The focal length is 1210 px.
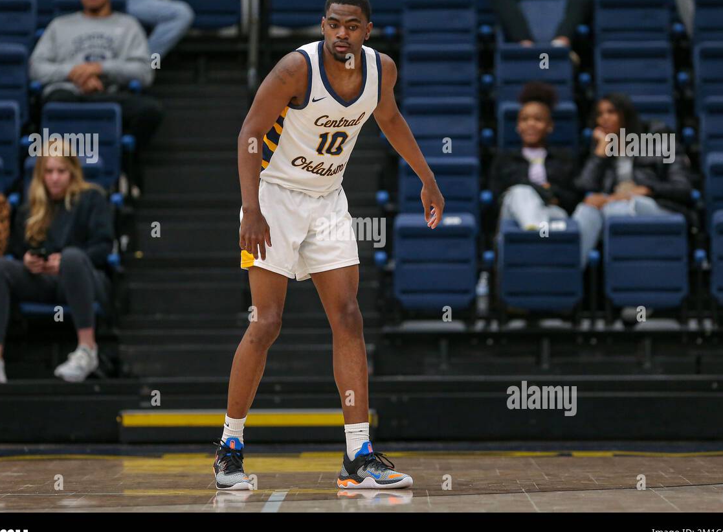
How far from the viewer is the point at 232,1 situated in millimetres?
9654

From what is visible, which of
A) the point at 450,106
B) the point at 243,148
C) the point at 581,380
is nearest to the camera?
the point at 243,148

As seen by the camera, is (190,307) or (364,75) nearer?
(364,75)

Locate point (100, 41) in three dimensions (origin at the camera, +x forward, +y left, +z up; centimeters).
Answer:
(860, 185, 159)

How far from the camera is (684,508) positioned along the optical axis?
379 cm

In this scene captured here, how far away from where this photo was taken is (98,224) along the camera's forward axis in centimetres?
717

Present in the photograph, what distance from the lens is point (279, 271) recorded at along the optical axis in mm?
4529

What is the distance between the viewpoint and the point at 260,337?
14.8 feet

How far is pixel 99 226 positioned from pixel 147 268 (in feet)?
2.67

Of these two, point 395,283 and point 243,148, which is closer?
point 243,148

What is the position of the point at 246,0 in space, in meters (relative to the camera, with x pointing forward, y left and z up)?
(10.45, 0.99, 2.29)

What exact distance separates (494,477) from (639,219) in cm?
266

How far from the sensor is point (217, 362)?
724cm

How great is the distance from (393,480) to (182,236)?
4.01 meters

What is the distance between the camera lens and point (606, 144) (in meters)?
7.63

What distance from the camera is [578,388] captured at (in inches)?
260

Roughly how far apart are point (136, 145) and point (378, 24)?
2316mm

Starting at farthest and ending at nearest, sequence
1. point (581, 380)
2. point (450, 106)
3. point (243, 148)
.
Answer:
point (450, 106)
point (581, 380)
point (243, 148)

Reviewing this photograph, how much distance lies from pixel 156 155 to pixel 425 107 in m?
1.97

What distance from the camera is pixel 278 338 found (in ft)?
24.1

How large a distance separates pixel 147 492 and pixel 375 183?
176 inches

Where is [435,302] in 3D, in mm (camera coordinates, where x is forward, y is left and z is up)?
(7091, -434, -215)

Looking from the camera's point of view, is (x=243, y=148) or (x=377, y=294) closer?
(x=243, y=148)
